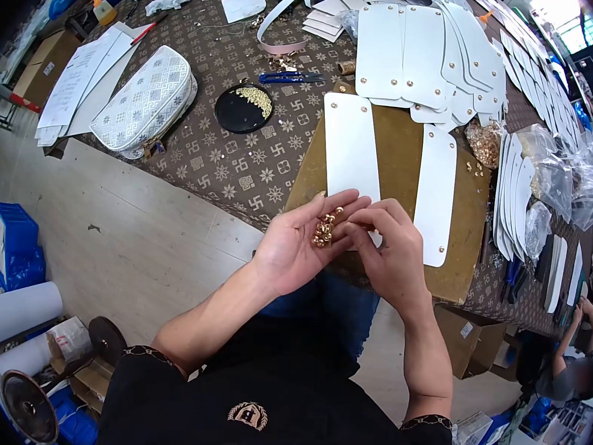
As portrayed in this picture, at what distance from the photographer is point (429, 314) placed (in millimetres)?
253

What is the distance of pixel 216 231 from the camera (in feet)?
3.44

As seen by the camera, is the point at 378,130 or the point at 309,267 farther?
the point at 378,130

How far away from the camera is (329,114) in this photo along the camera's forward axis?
35.2 centimetres

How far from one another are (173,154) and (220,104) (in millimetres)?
118

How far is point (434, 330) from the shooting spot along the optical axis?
25.6 cm

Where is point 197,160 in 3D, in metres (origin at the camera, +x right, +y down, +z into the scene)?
(-0.163, -0.102, 0.347)

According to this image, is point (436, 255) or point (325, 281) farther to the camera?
point (325, 281)

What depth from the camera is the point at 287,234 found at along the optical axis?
261 millimetres

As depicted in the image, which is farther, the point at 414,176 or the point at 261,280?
the point at 414,176

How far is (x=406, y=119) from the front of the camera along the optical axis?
372 mm

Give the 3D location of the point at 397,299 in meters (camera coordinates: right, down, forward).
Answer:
(0.118, 0.090, 0.242)

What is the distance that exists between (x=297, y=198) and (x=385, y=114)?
22.9 centimetres

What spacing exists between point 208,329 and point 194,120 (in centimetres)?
33.9

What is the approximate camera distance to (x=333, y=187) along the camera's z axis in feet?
1.14

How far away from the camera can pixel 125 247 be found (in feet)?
3.29

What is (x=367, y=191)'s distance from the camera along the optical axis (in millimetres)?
351

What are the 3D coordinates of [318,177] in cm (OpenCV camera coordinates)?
(3.4, -6.9, 35.1)

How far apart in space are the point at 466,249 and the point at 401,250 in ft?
0.82

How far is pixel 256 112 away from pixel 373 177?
223 millimetres

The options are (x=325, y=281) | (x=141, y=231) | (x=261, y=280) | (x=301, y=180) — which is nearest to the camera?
(x=261, y=280)

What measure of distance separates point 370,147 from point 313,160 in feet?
0.33

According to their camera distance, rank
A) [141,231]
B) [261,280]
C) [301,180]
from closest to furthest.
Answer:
[261,280] < [301,180] < [141,231]
